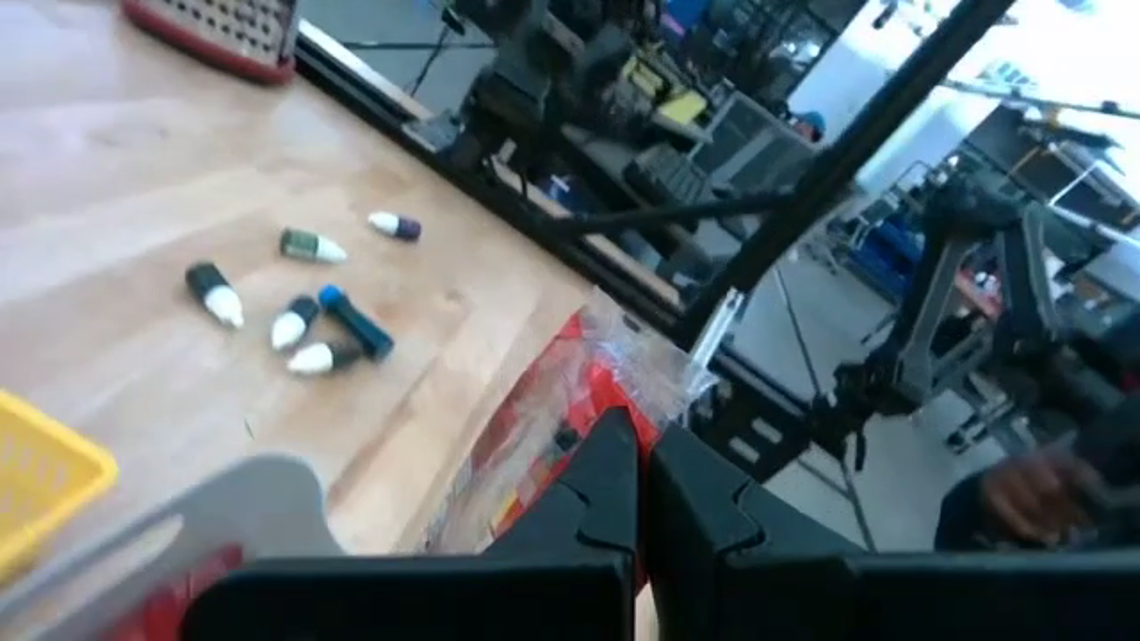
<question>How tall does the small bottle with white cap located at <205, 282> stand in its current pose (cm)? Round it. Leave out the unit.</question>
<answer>2</answer>
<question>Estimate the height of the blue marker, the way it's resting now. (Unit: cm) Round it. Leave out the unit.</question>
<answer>2</answer>
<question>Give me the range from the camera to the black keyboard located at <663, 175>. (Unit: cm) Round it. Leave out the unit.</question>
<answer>97</answer>
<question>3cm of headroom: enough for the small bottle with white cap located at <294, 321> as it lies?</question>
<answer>yes</answer>
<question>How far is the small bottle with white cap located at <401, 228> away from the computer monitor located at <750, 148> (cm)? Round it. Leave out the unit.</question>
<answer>127</answer>
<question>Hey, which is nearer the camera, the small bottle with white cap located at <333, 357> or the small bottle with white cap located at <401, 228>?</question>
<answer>small bottle with white cap located at <333, 357></answer>
